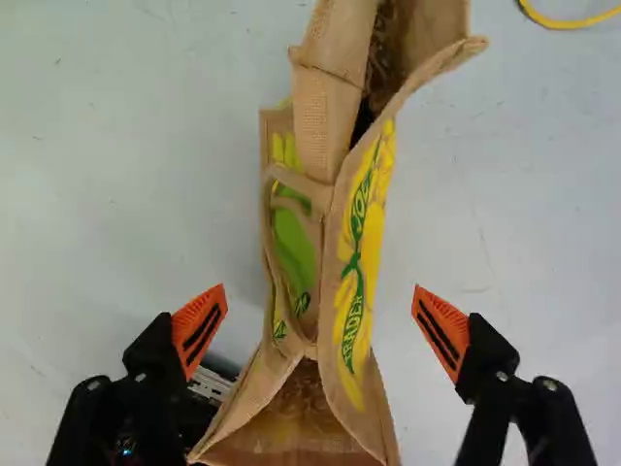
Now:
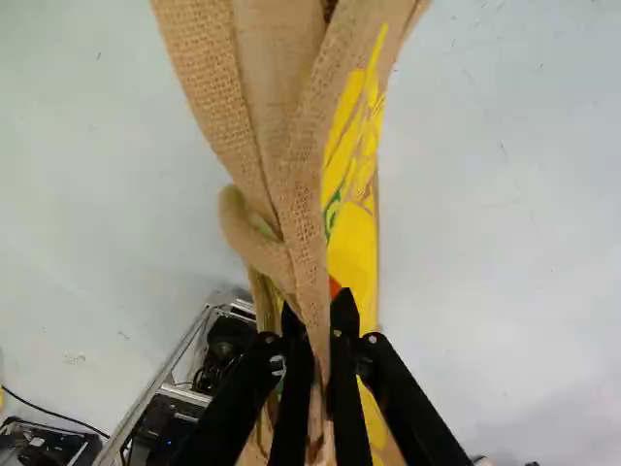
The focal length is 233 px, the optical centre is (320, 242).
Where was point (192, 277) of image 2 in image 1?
[125, 319]
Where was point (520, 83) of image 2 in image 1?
[507, 182]
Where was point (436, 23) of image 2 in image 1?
[434, 110]
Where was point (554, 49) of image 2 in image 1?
[545, 156]
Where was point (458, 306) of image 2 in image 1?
[419, 386]
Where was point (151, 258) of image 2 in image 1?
[78, 292]
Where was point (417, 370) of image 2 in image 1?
hidden
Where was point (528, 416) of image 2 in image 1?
out of view
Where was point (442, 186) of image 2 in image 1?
[418, 267]
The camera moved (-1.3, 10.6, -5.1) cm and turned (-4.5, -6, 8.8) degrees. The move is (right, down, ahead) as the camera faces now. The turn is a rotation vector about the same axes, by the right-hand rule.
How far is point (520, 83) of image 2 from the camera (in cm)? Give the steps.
Same point in image 1: (507, 182)
Lens distortion: too large to triangulate
Estimated depth ≈ 43.7 cm
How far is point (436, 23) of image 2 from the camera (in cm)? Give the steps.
Same point in image 1: (434, 110)
Lens distortion: too large to triangulate
Estimated depth ≈ 40.6 cm
